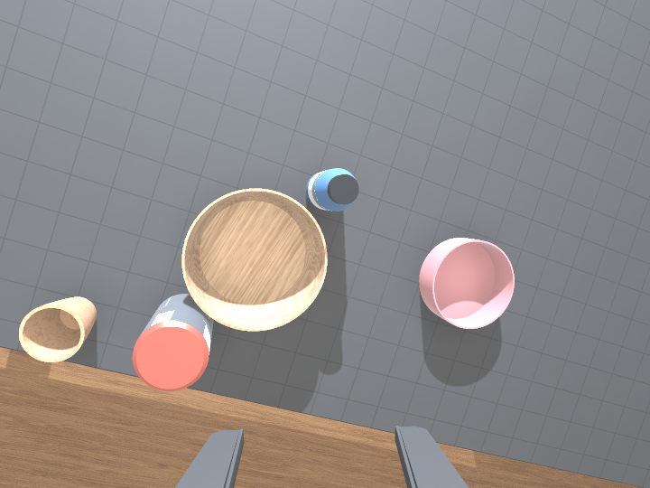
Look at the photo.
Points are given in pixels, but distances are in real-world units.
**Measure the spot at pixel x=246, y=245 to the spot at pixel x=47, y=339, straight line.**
22.3 cm

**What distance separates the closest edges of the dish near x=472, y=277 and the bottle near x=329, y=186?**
13.6 cm

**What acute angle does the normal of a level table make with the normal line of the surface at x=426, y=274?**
89 degrees

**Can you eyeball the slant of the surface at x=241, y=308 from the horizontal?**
72 degrees

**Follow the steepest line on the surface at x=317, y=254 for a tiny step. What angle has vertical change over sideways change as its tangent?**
82 degrees

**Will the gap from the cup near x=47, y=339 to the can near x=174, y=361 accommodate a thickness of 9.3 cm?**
No

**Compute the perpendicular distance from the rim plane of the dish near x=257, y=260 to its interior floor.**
6.3 cm

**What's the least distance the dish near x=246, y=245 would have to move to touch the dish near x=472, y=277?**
14.0 cm

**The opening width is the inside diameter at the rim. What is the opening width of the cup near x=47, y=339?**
5.0 cm

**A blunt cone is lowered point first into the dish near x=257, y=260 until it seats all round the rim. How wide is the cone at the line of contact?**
14.5 cm

